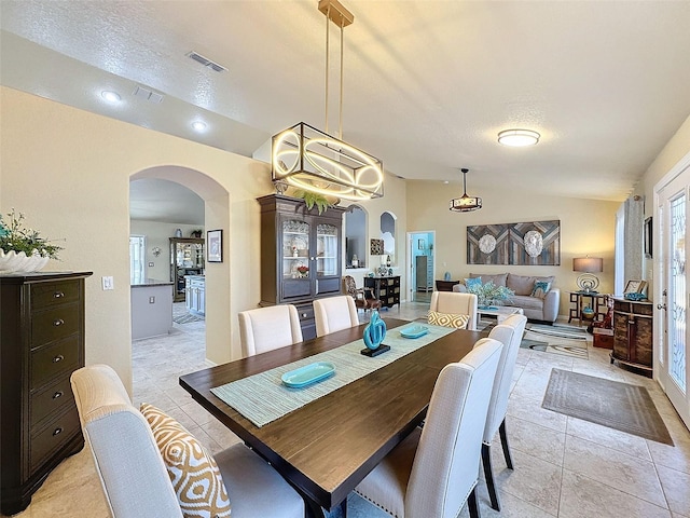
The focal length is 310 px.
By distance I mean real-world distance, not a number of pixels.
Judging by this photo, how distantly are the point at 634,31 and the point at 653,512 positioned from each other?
246 cm

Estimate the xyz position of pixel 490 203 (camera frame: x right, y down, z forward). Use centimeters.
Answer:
(354, -136, 752)

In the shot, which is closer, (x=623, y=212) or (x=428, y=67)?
(x=428, y=67)

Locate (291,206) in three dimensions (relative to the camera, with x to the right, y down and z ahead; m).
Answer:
(-0.63, -0.62, 3.63)

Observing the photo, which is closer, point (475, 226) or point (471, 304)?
point (471, 304)

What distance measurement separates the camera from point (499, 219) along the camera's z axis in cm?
738

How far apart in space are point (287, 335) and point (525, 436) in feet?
6.43

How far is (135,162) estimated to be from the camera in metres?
2.72

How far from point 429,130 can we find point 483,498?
309cm

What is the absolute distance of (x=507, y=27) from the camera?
161cm

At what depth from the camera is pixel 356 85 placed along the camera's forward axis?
7.92 feet

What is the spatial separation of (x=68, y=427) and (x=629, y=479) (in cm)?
360

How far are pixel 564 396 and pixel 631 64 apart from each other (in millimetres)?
2768

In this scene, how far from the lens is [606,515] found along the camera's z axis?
1.62 meters

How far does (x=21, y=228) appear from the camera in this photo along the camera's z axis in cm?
219

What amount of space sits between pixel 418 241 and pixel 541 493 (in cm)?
857

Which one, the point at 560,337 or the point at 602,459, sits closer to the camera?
the point at 602,459

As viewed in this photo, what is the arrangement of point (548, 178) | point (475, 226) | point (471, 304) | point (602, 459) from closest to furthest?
point (602, 459) → point (471, 304) → point (548, 178) → point (475, 226)

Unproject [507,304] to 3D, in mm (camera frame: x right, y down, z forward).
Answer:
(3392, 958, 6434)

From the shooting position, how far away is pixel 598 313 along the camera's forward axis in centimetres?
584

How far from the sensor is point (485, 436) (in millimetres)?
1678

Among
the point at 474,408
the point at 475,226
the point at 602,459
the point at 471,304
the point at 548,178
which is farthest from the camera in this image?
the point at 475,226

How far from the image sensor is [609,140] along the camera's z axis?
9.29ft
